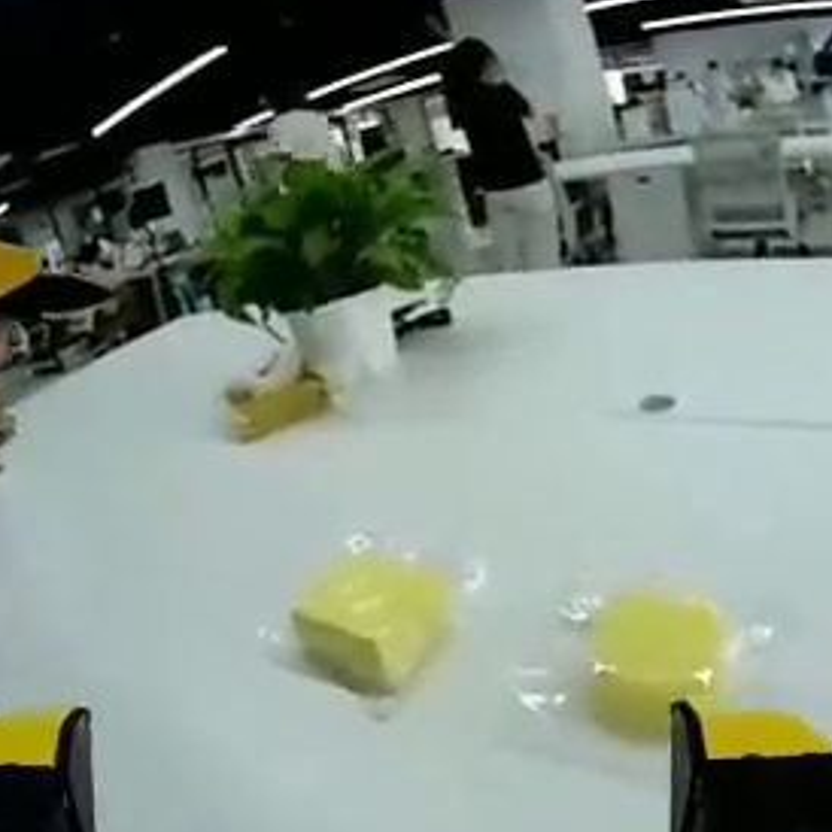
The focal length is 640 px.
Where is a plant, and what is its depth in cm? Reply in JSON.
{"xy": [323, 238], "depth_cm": 73.5}
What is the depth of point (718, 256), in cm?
289.1
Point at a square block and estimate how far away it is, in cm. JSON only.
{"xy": [371, 617], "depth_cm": 39.0}
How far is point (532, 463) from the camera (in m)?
0.589
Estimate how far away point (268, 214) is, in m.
0.803
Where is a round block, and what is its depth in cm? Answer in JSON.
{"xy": [657, 642], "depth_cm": 30.2}
